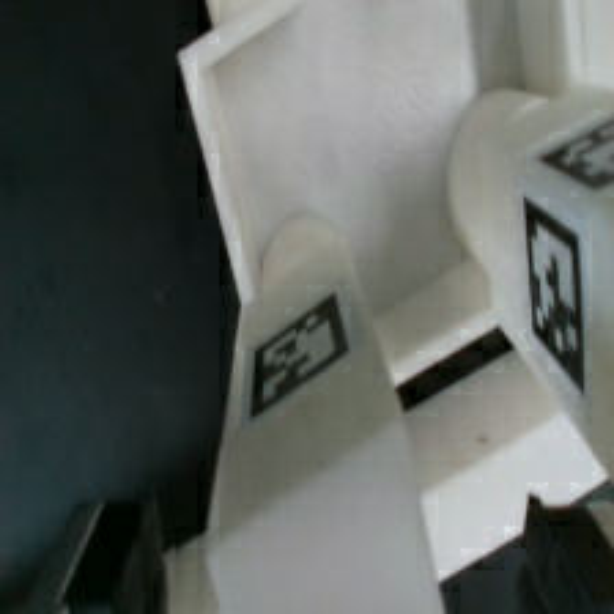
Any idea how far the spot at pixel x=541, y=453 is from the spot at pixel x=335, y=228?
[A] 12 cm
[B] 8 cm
B
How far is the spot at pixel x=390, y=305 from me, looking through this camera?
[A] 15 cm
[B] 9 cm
A
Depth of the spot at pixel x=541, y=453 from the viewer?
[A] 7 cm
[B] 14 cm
B
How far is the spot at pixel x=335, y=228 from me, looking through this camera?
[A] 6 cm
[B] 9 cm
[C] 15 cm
C
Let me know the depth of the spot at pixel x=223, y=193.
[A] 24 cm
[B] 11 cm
B
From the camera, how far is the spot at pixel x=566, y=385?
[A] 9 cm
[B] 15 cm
A
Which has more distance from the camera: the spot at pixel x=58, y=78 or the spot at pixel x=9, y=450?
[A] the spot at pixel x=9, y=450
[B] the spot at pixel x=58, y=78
A
